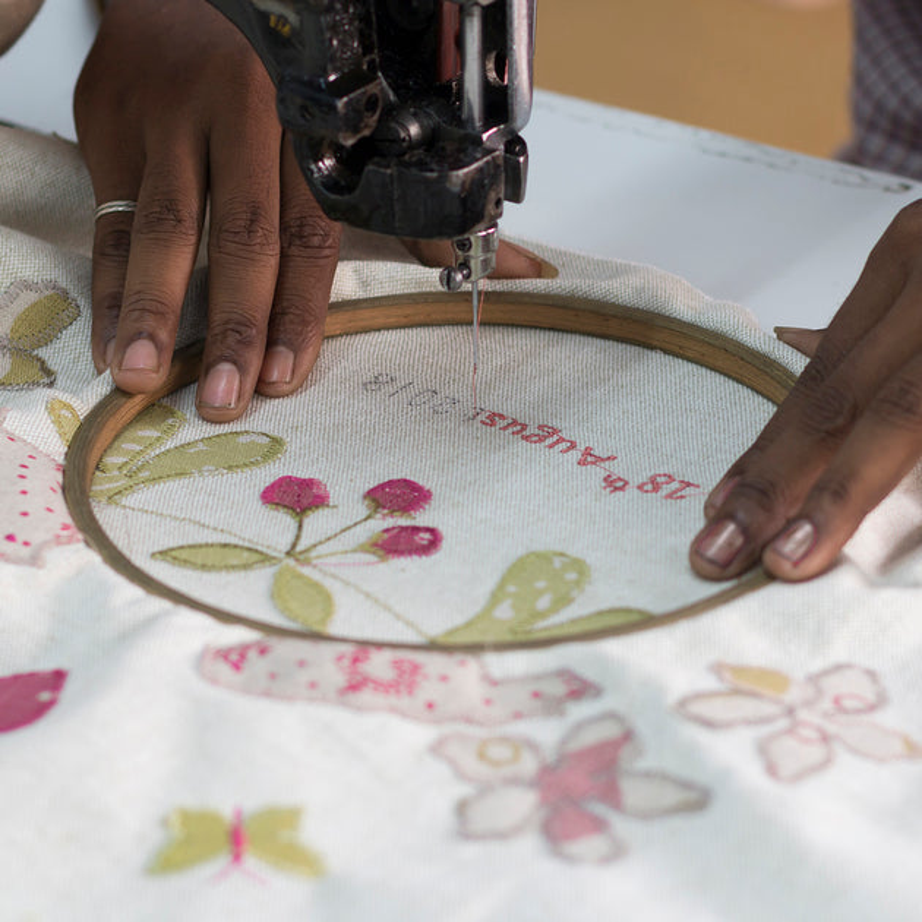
Along the viewing direction, how far away is the wooden embroidery hoop at 438,315?
=> around 571 mm
Which of these two is the bigger thing: the wooden embroidery hoop at 438,315, the pink embroidered flower at 562,788?
=> the wooden embroidery hoop
Which has the larger distance to the camera, the green embroidered leaf at 195,461 or the pink embroidered flower at 562,788?
=> the green embroidered leaf
How long would the green embroidered leaf at 195,461 be if I held it up to a ruler?
=> around 51 mm
What is the true 3D distance from the sewing machine needle at 476,332 to the wooden embroidery hoop at 438,315?
=> around 69 mm
